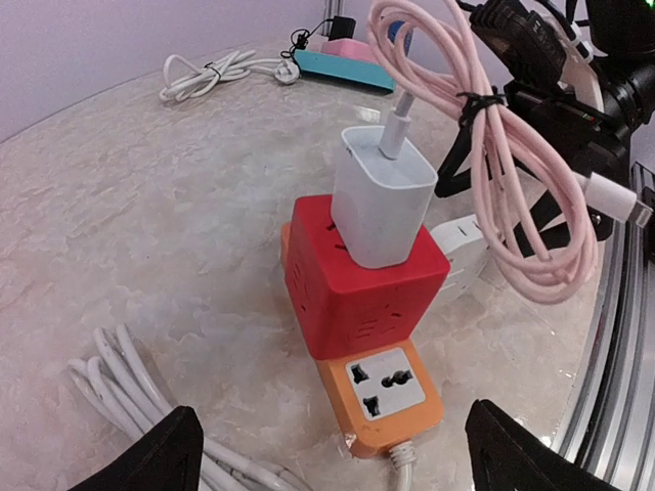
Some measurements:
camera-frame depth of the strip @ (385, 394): 17.1 centimetres
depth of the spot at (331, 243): 15.3 centimetres
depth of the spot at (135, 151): 35.3 centimetres
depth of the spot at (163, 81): 49.6 centimetres
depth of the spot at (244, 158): 35.4 centimetres
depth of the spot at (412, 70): 9.6 centimetres
